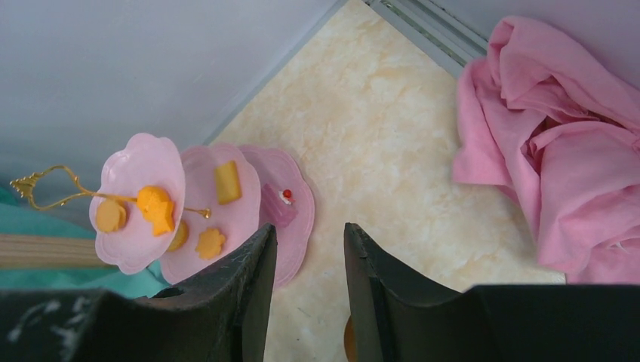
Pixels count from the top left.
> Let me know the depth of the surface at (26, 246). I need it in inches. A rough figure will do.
It's roughly 17 in from the lens.
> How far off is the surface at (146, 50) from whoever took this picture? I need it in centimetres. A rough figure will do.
The camera is 49 cm from the surface at (146, 50).
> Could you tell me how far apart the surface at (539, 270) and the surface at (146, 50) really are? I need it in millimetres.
598 mm
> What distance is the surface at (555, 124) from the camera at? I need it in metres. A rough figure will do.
Roughly 0.36 m.
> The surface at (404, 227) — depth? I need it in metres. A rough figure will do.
Close to 0.43 m.
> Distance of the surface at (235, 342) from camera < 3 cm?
no
